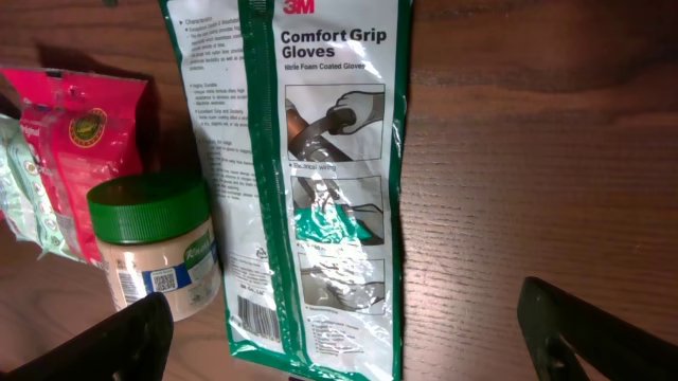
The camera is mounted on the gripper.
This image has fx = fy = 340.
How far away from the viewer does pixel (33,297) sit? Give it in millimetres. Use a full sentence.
The z-distance from the camera to pixel (33,297) is 393 millimetres.

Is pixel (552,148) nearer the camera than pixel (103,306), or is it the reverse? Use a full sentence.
Comparing pixel (552,148) and pixel (103,306), the smaller distance from the camera belongs to pixel (552,148).

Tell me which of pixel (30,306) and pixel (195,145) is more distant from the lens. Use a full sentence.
Of pixel (30,306) and pixel (195,145), the one with the larger depth is pixel (30,306).

